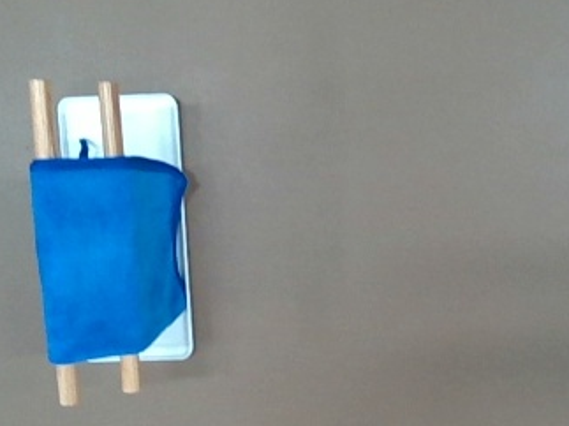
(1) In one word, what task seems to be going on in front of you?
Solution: Hanging
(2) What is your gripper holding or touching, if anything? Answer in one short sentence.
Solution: My gripper isn't in view, and nothing can be seen being held or touched by it.
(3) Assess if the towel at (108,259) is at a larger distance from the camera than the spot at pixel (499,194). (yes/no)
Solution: no
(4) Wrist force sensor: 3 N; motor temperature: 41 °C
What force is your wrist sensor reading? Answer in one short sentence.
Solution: My wrist force sensor reads 3 N.
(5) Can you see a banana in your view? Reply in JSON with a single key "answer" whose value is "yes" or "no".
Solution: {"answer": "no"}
